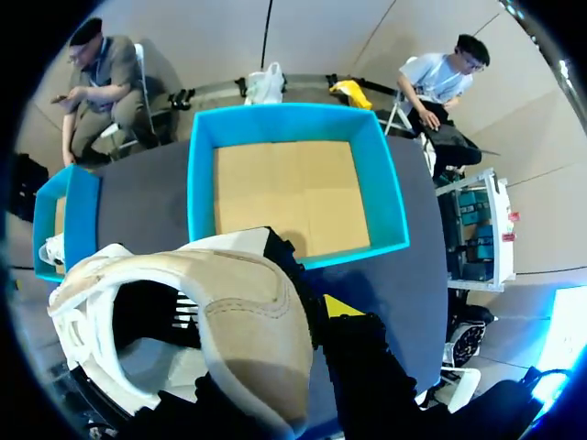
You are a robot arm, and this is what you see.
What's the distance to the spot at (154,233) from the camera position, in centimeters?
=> 35.2
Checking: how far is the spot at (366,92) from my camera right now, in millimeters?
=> 1582
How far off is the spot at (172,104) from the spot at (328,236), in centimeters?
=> 166.1
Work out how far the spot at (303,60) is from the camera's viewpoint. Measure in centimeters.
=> 114.8
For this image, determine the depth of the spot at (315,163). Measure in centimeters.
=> 45.6
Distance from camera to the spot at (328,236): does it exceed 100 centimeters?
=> no
